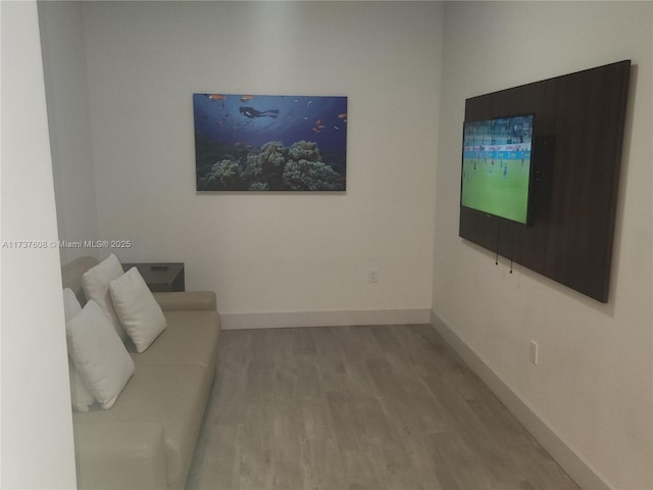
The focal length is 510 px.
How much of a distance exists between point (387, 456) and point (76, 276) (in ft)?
6.41

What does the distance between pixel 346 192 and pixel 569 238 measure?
7.22 feet

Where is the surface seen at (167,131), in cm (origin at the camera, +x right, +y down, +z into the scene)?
(-127, -91, 411)

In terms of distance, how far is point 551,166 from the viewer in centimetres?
257

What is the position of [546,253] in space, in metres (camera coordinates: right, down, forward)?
(1.13, 0.04, 2.64)

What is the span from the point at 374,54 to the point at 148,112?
6.19 feet

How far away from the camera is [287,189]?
4270 mm

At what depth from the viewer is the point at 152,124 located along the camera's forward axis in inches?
161

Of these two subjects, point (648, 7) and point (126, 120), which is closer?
point (648, 7)

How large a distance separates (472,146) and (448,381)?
1.59 metres

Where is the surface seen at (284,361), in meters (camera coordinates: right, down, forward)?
(-0.31, 0.86, 3.77)

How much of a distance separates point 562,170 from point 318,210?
2.24m

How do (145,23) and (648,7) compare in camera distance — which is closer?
(648,7)

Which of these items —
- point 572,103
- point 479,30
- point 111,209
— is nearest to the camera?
point 572,103

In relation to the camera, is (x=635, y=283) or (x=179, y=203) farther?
(x=179, y=203)

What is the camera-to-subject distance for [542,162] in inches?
103

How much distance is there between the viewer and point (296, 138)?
4184 millimetres

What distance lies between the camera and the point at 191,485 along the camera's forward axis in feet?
7.85

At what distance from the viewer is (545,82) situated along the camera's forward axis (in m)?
2.62

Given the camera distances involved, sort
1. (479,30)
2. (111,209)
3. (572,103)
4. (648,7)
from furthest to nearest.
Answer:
(111,209), (479,30), (572,103), (648,7)

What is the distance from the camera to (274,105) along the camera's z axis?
163 inches

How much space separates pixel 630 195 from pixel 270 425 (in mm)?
2143

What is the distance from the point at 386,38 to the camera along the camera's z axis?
165 inches
